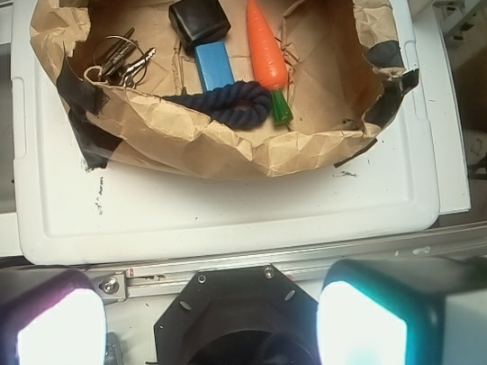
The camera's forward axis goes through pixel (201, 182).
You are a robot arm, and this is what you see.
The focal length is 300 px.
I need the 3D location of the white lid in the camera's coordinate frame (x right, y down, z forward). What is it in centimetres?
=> [2.2, 2.2, 28.0]
